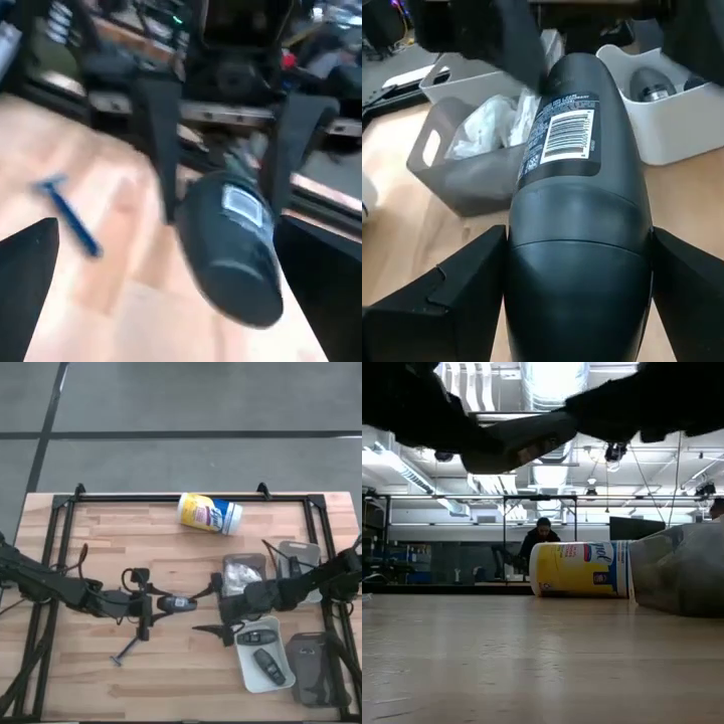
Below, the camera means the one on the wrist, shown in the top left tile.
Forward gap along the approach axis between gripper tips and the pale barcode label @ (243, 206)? about 1.7 cm
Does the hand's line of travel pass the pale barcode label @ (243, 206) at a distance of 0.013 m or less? no
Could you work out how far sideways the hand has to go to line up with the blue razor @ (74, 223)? left 8.3 cm
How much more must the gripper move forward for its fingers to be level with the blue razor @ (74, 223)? about 21.0 cm
